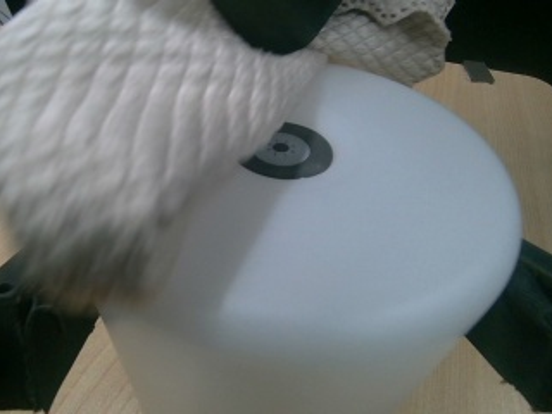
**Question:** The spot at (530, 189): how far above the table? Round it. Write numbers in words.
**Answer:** zero centimetres

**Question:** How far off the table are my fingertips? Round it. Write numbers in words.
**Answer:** eight centimetres

